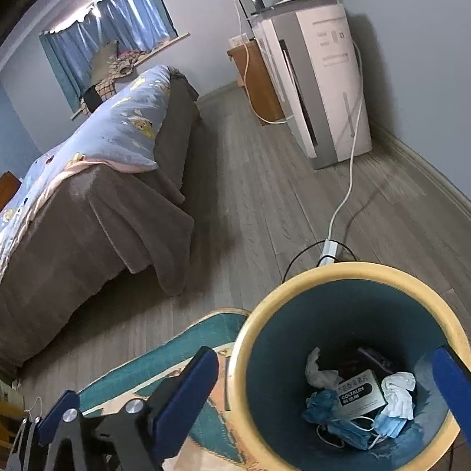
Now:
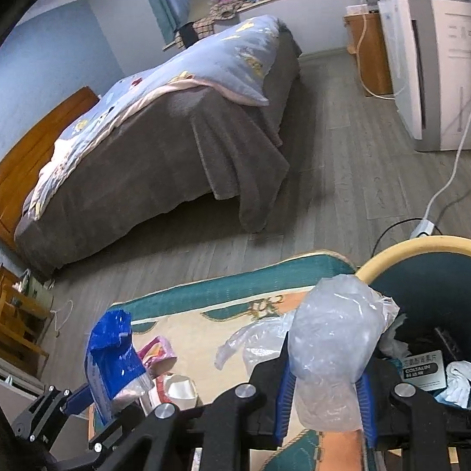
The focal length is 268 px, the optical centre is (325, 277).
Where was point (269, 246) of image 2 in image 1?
[191, 305]
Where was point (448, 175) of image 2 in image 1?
[347, 186]
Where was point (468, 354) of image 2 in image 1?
[401, 364]
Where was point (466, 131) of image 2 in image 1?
[356, 136]
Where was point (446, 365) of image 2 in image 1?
[380, 382]
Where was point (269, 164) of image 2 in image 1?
[174, 224]
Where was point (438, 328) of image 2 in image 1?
[361, 348]
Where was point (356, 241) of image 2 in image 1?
[268, 280]
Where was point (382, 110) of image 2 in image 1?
[278, 136]
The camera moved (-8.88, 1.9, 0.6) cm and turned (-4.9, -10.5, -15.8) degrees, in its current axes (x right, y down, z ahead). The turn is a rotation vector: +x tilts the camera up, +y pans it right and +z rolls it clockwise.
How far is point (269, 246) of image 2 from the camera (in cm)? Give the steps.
Match in image 1: (191, 305)
Lens distortion: too large to triangulate
Depth: about 74.9 cm
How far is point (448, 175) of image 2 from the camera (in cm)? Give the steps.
Match in image 1: (347, 186)
Lens distortion: too large to triangulate
Depth: about 74.6 cm
